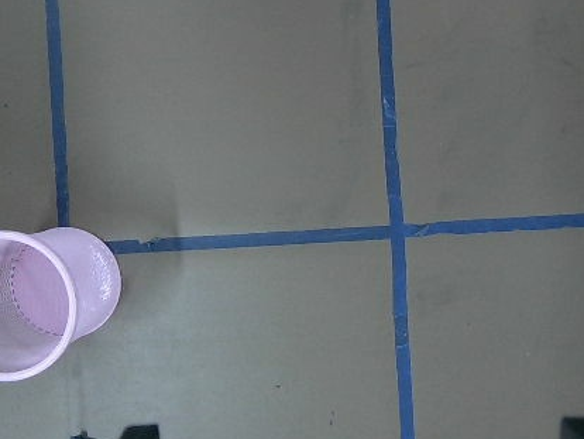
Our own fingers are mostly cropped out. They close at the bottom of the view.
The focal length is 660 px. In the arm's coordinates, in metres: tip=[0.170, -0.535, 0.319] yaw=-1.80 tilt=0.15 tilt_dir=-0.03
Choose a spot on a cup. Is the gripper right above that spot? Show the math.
Cup: pixel (9, 307)
Where the gripper would land: (339, 294)
Error right in the image ≈ -0.238 m
Error up in the image ≈ -0.002 m
Image right, in the arm's axes = (cos(yaw), sin(yaw)) = (cos(-1.80), sin(-1.80)) = (-0.227, -0.974)
Image up, in the arm's axes = (-sin(yaw), cos(yaw)) = (0.974, -0.227)
Move = error right · image right + error up · image up = -0.238 · (-0.227, -0.974) + (-0.002) · (0.974, -0.227) = (0.052, 0.232) m
New position = tip + move = (0.170, -0.535) + (0.052, 0.232) = (0.222, -0.303) m
Distance to move = √(0.052² + 0.232²) = 0.238 m
Lined up (within 0.02 m)? 0.238 ≥ 0.02, so no
